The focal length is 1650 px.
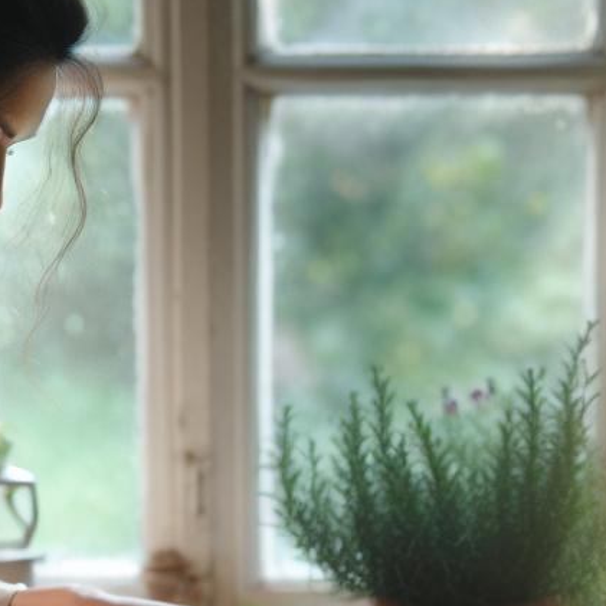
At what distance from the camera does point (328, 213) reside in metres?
2.66

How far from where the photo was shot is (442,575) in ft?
7.31

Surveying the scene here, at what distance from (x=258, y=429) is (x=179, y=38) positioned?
2.04 feet

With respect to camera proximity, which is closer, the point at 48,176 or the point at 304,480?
the point at 48,176

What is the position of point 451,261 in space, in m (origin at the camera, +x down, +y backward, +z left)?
(-0.07, -2.62, -0.24)

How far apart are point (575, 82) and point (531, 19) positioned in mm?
120

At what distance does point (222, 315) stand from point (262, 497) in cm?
29

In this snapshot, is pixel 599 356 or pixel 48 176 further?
pixel 599 356

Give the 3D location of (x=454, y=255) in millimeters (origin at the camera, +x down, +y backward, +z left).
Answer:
(-74, -2610, -239)

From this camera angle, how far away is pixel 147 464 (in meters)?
2.62

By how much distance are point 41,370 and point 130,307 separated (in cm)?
18

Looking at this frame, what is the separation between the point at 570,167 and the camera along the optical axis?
2.61 metres

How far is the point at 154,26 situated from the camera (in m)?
2.60

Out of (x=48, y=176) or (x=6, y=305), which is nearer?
(x=48, y=176)

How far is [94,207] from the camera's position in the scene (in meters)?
2.62

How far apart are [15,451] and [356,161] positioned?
2.37 feet

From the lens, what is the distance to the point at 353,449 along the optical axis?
2.30 meters

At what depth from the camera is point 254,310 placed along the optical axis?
2.63 metres

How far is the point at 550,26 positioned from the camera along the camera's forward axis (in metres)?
2.60

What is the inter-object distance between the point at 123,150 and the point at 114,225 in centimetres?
12

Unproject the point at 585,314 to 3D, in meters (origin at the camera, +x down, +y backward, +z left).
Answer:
(0.02, -2.62, -0.45)
